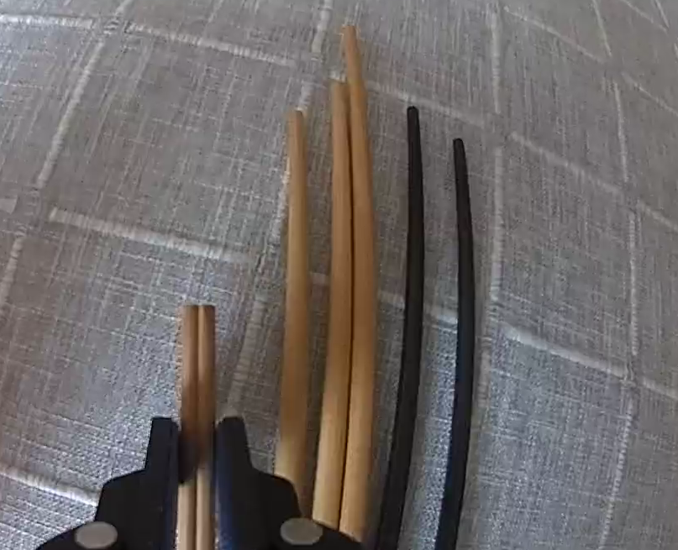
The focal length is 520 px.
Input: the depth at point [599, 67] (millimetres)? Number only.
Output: 211
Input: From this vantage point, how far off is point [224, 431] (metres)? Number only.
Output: 0.107
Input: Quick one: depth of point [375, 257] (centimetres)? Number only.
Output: 14.7
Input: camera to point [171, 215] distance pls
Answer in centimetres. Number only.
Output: 13.8
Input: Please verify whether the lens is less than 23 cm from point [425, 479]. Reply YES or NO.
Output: YES
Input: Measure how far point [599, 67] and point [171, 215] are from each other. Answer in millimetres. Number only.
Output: 208
